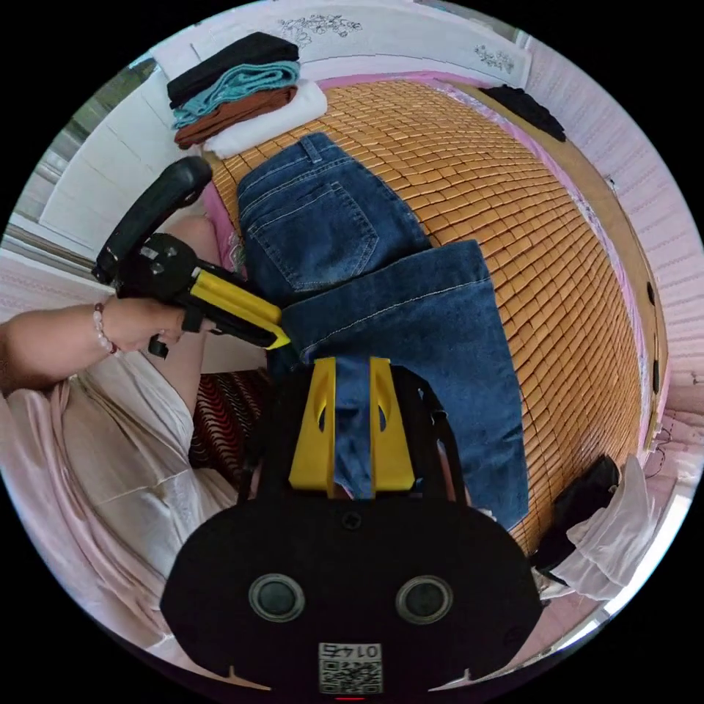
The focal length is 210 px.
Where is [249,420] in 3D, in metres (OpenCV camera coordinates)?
(-0.258, 0.161, 0.487)

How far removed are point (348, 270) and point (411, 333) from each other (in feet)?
0.364

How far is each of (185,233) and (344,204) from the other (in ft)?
0.995

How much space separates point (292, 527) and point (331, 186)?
0.349m

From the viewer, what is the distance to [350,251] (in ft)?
0.804

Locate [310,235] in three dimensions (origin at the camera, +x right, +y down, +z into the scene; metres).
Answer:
(-0.051, -0.161, 0.241)

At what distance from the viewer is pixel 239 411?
18.54 inches

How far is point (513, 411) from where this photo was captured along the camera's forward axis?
0.244m

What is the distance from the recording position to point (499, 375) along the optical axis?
0.242 m

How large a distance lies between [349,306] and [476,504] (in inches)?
13.52

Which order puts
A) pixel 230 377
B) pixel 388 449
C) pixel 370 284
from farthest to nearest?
1. pixel 230 377
2. pixel 370 284
3. pixel 388 449

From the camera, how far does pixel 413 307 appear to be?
0.735 ft

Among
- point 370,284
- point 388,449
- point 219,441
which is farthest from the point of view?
point 219,441

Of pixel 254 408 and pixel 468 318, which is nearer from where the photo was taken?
pixel 468 318

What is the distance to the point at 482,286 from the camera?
22.4 centimetres

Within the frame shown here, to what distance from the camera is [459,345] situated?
23.2cm

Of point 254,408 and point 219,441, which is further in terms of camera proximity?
point 254,408

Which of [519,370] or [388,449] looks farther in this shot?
[519,370]

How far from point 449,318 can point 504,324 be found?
0.396 feet

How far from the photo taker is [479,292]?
226 mm

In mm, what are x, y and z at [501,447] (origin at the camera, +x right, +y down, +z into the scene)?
(227, 132, 242)

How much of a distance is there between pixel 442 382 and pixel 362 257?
185 millimetres

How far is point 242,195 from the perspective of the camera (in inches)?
9.58
